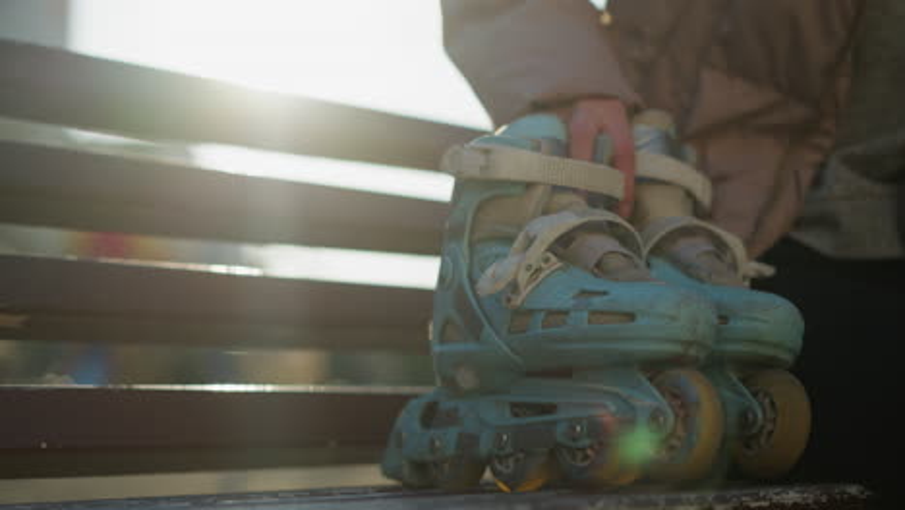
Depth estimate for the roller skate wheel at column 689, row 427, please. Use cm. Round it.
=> 87 cm
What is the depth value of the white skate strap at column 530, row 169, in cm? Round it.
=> 97 cm
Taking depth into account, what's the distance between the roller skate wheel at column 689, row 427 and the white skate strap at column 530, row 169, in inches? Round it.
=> 9 in
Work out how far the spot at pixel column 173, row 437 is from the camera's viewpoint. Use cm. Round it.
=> 114 cm
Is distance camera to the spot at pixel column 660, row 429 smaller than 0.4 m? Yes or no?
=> No
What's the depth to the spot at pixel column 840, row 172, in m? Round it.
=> 1.13 m
